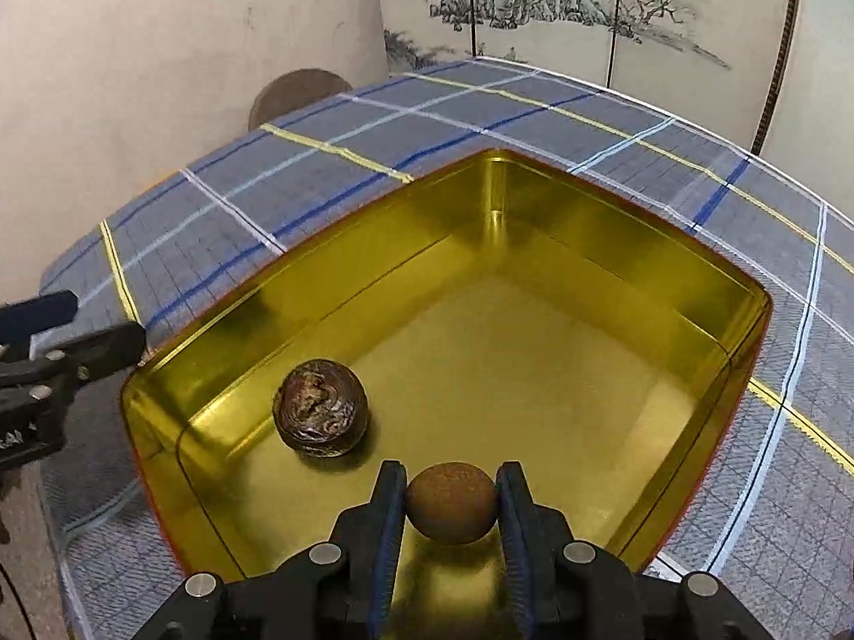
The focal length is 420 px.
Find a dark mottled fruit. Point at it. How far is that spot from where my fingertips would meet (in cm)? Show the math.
Where the fingertips would meet: pixel (452, 481), depth ~ 12.9 cm
Dark mottled fruit: pixel (318, 410), depth ~ 15.0 cm
Ahead = object depth - fingertip depth = 15.0 - 12.9 = 2.1 cm
Right of the fingertips ~ -5.0 cm
Down from the fingertips ~ -2.0 cm
Distance = sqrt(ahead**2 + right**2 + down**2) = sqrt(2.1**2 + (-5.0)**2 + (-2.0)**2) = 5.8 cm
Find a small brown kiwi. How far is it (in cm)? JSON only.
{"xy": [450, 498], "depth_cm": 10.5}
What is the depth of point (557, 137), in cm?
32.9
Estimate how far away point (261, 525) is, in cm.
14.8
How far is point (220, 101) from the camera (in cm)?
111.0
